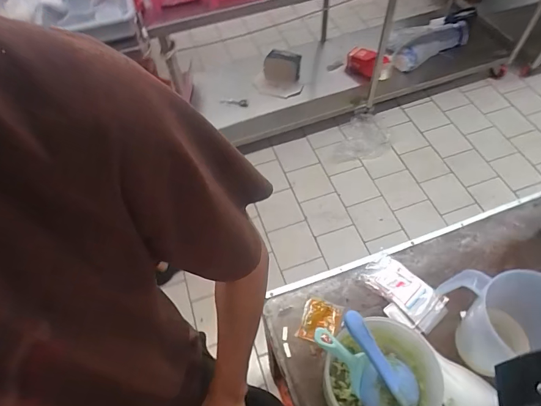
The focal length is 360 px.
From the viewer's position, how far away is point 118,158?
19.0cm

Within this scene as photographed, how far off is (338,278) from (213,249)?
487 millimetres

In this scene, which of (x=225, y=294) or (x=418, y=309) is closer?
(x=225, y=294)

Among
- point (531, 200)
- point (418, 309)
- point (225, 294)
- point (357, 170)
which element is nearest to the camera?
point (225, 294)

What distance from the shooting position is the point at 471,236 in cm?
77.2

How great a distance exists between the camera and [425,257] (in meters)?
0.765

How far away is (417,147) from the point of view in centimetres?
188.4

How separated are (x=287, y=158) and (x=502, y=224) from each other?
49.59 inches

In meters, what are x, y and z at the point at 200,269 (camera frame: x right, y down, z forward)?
(-0.064, 0.062, 0.336)

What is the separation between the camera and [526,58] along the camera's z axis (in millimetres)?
1973

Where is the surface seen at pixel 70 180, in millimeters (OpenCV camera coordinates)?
(-100, -11, 183)

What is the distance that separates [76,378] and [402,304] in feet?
1.866

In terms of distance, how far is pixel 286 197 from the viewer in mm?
1807

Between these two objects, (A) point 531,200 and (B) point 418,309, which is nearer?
(B) point 418,309

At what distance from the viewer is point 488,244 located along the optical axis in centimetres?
76.7

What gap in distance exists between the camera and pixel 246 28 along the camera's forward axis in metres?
1.339

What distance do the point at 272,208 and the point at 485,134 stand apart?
120.7 cm

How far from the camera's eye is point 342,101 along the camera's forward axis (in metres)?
1.896

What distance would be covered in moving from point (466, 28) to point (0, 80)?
2394mm

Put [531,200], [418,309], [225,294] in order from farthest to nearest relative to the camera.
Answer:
[531,200] > [418,309] > [225,294]

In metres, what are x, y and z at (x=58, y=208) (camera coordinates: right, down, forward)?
(-0.108, 0.003, 0.188)

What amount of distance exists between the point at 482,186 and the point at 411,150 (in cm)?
37.9

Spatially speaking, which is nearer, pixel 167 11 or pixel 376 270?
pixel 376 270
